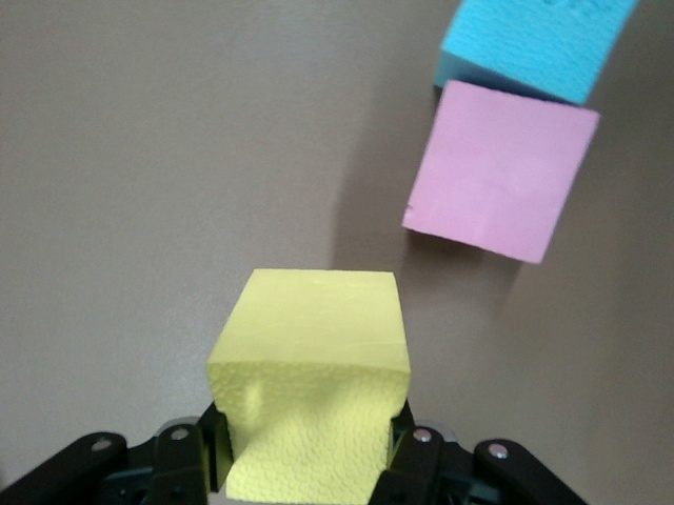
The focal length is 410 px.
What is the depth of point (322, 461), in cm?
12.9
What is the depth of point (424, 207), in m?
0.173
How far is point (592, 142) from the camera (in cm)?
21.5
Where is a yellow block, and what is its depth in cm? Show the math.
Pixel: (308, 367)
Edge pixels: (210, 384), (407, 389)
Apparent size = sqrt((407 - 210)^2 + (389 - 384)^2) = 197 px
Physical size: about 5.8 cm
Depth = focal length * physical size / apparent size = 410 * 5.8 / 197 = 12.1 cm
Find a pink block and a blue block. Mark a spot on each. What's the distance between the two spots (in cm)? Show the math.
Pink block: at (503, 155), depth: about 16.4 cm
Blue block: at (530, 47), depth: about 15.4 cm
Offset across the image: about 4.0 cm
Depth offset = 16.4 - 15.4 = 1.0 cm
Straight-line distance = sqrt(offset across the image^2 + depth offset^2) = sqrt(4.0^2 + 1.0^2) = 4.1 cm
